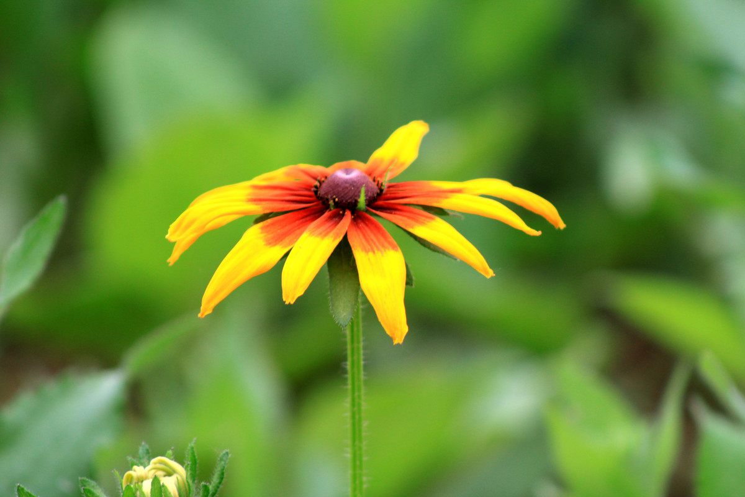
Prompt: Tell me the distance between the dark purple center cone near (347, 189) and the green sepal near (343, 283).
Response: Roughly 0.030 m.

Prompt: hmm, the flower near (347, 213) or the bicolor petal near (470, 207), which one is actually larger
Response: bigger is the flower

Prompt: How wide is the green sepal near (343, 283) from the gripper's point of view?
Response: Approximately 0.007 m.

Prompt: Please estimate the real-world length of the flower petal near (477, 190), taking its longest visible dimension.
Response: 0.041 m, roughly.

